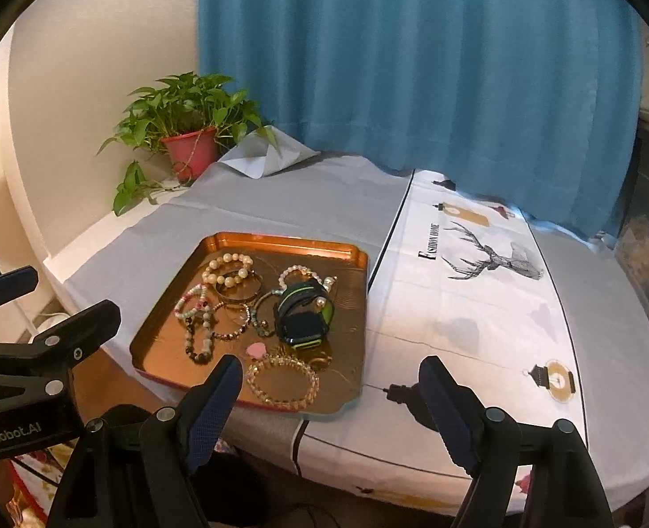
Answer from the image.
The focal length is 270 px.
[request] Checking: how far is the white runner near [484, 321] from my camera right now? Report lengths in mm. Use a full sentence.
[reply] From where the picture was taken, the white runner near [484, 321] is about 296 mm away.
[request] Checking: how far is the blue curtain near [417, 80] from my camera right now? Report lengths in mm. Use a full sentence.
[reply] From where the picture was taken, the blue curtain near [417, 80] is about 509 mm away.
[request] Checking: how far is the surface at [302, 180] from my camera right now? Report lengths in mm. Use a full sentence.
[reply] From where the picture was taken, the surface at [302, 180] is about 625 mm away.
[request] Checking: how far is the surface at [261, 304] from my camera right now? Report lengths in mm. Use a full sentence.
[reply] From where the picture was taken, the surface at [261, 304] is about 313 mm away.
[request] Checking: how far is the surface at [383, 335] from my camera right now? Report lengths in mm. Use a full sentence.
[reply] From where the picture was taken, the surface at [383, 335] is about 282 mm away.
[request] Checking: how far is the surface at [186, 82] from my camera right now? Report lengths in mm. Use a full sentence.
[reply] From where the picture was taken, the surface at [186, 82] is about 520 mm away.
